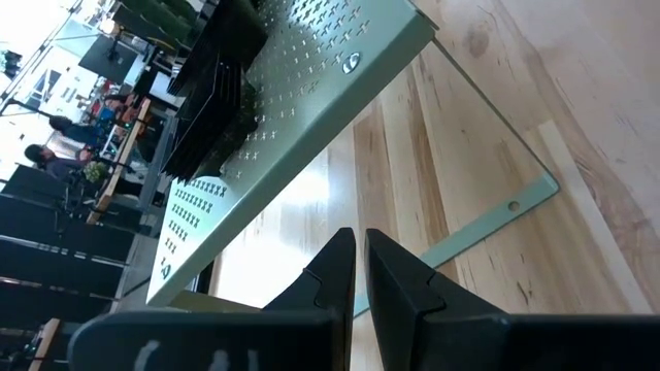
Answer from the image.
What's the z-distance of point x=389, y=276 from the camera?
The camera is 3.0 in from point x=389, y=276.
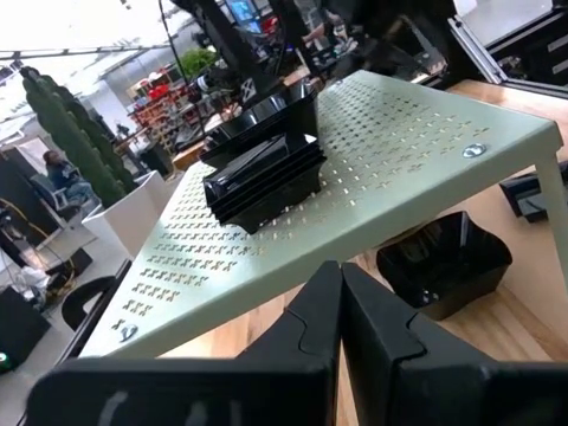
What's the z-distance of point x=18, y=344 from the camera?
The camera is 134.6 in from point x=18, y=344.
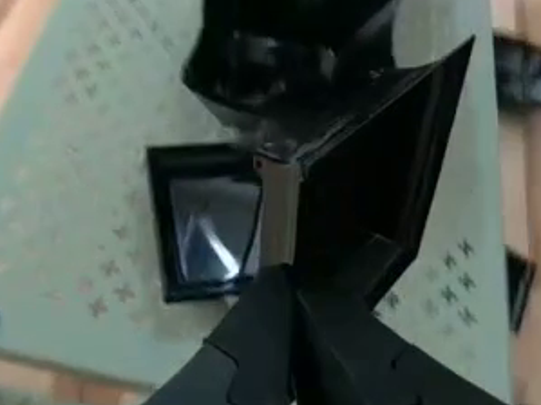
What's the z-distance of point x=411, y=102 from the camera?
The camera is 5.6 in from point x=411, y=102.
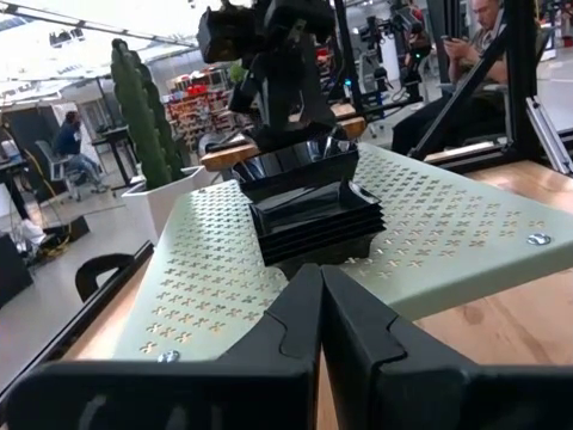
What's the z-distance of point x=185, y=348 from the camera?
The camera is 7.0 in from point x=185, y=348.
